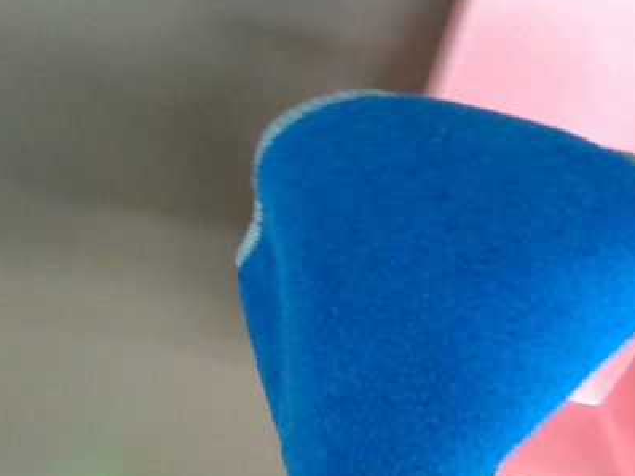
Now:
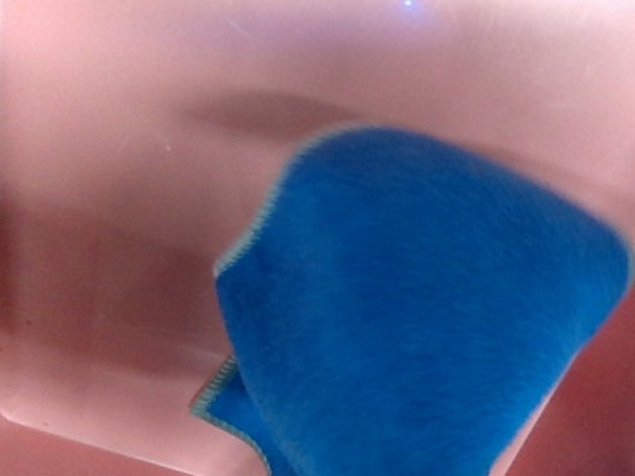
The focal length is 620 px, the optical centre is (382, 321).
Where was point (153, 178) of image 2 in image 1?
hidden
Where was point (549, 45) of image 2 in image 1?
out of view
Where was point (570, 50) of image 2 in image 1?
out of view
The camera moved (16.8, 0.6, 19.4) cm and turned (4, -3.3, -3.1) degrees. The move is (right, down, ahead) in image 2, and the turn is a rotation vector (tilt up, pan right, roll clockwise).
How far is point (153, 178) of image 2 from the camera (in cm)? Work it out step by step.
In image 1: hidden, so can't triangulate
Depth by eye: about 21.0 cm
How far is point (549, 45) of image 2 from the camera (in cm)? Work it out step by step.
In image 1: out of view, so can't triangulate
Depth by eye: about 18.3 cm
